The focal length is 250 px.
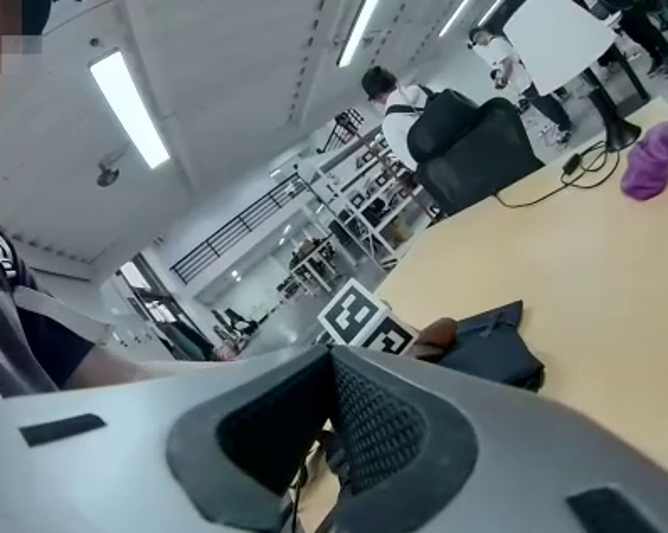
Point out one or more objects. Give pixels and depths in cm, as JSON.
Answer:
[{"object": "backpack", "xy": [493, 347], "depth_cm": 32.7}]

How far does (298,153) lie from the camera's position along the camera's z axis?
3.905 m

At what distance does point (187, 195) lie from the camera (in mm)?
3244

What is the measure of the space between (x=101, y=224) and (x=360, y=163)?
3604mm

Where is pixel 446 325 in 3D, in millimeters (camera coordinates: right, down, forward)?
(169, 92, 368)

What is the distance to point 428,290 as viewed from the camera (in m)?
0.683

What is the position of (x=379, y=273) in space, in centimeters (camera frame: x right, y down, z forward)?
(71.2, 11.2, 398.3)

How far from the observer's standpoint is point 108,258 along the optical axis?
9.296ft

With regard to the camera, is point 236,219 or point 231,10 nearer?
point 231,10

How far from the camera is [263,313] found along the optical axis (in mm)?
3986

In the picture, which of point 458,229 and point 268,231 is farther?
point 268,231

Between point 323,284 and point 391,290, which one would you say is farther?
point 323,284

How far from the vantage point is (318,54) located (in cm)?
244.3

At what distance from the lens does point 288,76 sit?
2.671 m

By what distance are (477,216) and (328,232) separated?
326.7cm

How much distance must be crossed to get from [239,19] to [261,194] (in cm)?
266.2

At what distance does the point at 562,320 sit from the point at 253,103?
346.0cm

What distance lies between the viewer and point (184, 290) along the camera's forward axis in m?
3.798
